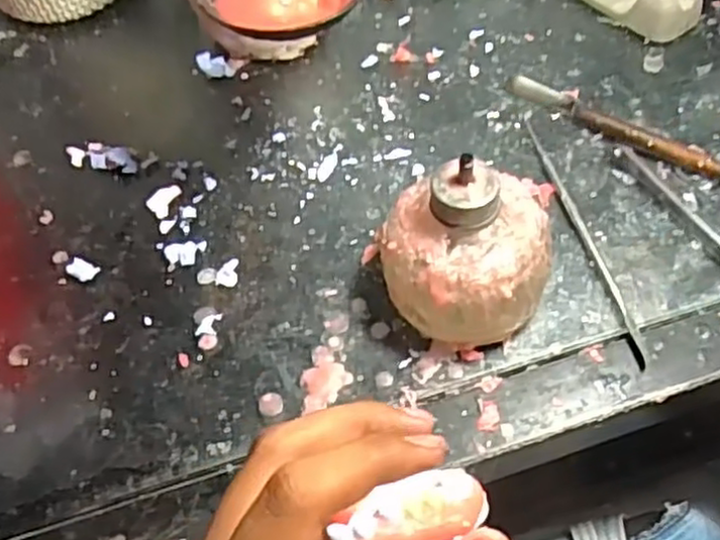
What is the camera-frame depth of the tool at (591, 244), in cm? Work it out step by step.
Opposite edges: (525, 118), (648, 364)
Real size across the view ~ 14.0 cm
Size in the image = sqrt((648 - 525)**2 + (364 - 118)**2) = 275 px
Focal length ~ 730 px
Distance from the camera = focal length * real size / size in the image = 730 * 14.0 / 275 = 37.2 cm
